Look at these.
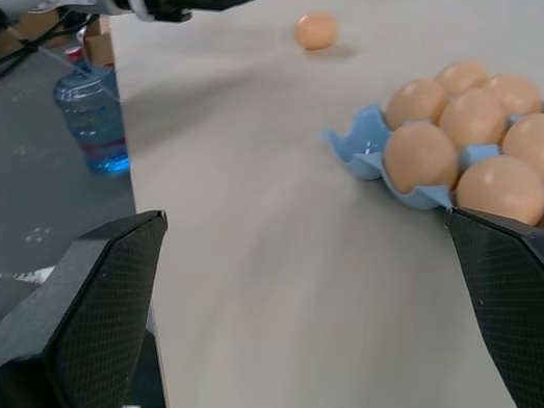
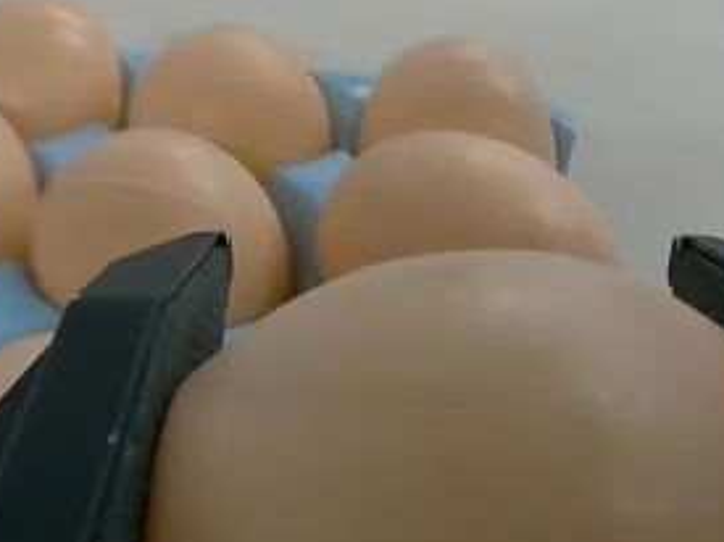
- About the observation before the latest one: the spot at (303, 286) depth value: 22.1 cm
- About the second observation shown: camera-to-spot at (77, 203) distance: 17.4 cm
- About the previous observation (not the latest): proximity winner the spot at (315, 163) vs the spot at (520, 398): the spot at (520, 398)
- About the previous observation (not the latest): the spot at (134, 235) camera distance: 8.4 cm
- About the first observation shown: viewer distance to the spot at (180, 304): 22.1 cm
